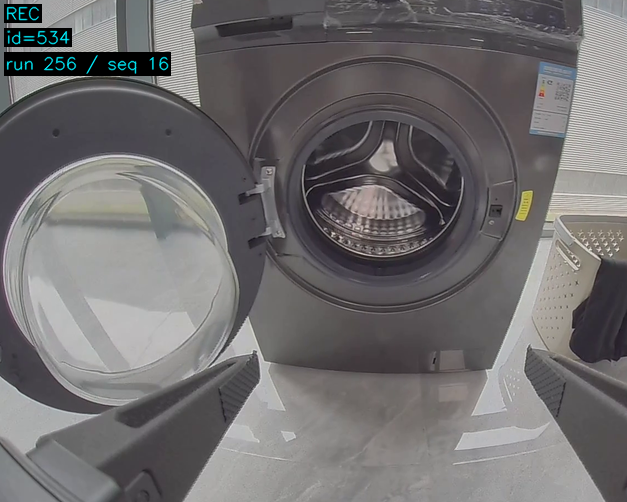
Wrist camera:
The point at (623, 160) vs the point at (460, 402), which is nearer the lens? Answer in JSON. {"answer": "point at (460, 402)"}
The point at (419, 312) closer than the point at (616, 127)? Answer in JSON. {"answer": true}
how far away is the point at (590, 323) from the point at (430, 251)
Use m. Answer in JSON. {"answer_m": 0.411}
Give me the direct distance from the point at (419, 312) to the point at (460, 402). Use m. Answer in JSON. {"answer_m": 0.274}
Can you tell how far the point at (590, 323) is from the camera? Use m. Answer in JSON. {"answer_m": 0.434}
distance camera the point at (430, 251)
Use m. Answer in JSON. {"answer_m": 0.512}
